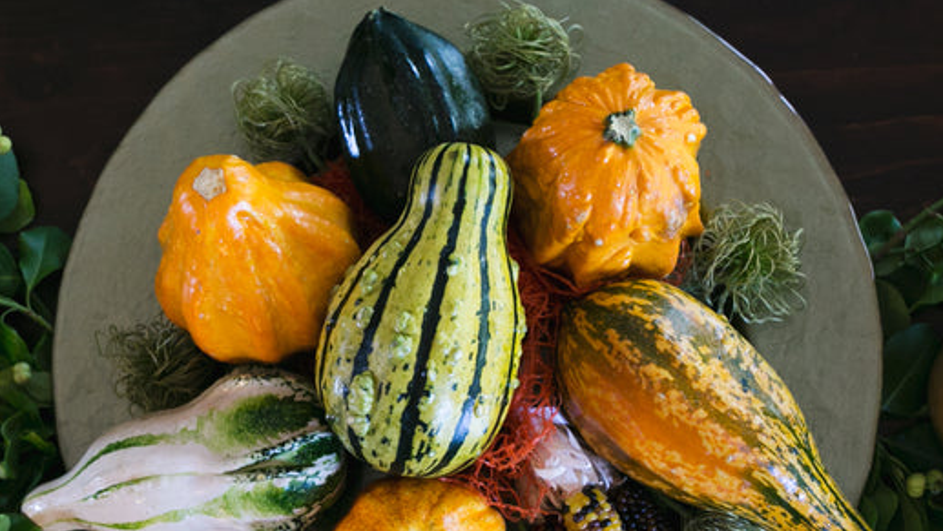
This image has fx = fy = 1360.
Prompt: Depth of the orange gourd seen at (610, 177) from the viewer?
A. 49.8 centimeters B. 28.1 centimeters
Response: A. 49.8 centimeters

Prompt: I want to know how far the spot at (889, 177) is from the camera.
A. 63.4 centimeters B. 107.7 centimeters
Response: A. 63.4 centimeters

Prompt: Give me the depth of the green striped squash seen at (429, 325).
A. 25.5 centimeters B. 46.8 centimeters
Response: B. 46.8 centimeters

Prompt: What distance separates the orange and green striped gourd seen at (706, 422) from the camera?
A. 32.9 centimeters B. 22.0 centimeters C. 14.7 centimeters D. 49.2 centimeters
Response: D. 49.2 centimeters

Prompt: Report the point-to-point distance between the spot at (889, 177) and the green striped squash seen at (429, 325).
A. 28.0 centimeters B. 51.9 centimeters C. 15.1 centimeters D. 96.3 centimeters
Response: A. 28.0 centimeters

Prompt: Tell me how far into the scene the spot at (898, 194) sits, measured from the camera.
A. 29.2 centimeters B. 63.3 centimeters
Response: B. 63.3 centimeters

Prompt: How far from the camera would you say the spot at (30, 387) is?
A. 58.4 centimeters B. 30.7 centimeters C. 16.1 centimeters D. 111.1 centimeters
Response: A. 58.4 centimeters

